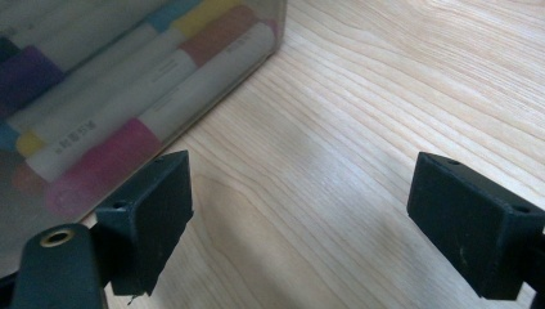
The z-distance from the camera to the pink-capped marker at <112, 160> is 4.4in.
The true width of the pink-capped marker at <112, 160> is 0.6in.
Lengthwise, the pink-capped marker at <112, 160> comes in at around 5.0in.
